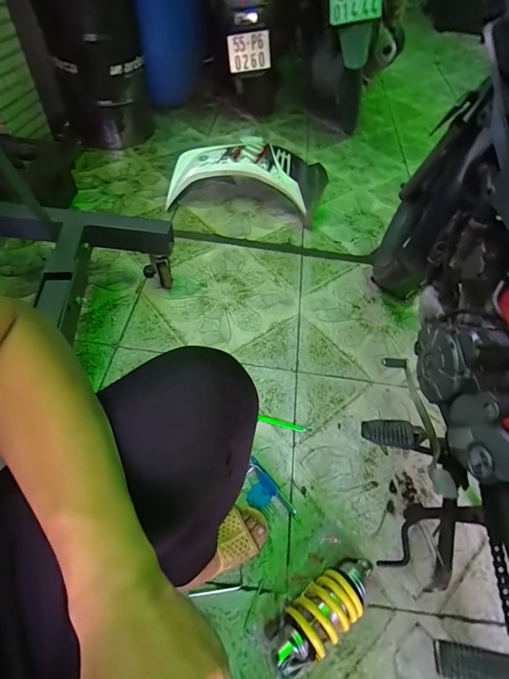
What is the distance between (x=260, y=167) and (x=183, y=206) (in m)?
0.328

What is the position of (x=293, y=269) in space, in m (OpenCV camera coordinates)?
(0.136, -0.242, 1.205)

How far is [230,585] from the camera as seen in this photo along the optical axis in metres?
0.670

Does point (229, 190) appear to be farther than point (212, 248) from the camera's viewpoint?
Yes

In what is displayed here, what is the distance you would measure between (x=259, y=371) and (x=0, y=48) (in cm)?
139.9

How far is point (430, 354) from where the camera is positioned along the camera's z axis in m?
0.646

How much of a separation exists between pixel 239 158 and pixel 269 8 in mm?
597

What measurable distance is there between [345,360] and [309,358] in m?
0.106

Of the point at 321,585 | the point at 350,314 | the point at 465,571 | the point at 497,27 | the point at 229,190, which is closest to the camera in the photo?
the point at 497,27

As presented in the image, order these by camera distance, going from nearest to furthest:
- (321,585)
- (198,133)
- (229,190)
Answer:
(321,585) → (229,190) → (198,133)

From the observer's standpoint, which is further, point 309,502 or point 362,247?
point 362,247

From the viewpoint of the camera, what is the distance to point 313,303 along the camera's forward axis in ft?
3.684

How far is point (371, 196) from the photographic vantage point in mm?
1506

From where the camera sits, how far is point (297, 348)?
1.014 m

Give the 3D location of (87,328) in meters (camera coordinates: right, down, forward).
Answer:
(-0.481, -0.032, 1.002)

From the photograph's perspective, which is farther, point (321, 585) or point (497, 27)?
point (321, 585)

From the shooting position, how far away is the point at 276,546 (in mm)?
716

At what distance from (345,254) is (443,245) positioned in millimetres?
636

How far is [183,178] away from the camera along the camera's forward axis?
51.88 inches

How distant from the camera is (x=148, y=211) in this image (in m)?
1.361

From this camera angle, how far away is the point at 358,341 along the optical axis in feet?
3.461

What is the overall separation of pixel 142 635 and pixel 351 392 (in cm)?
80.3

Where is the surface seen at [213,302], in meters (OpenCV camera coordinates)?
(-0.127, -0.117, 1.094)
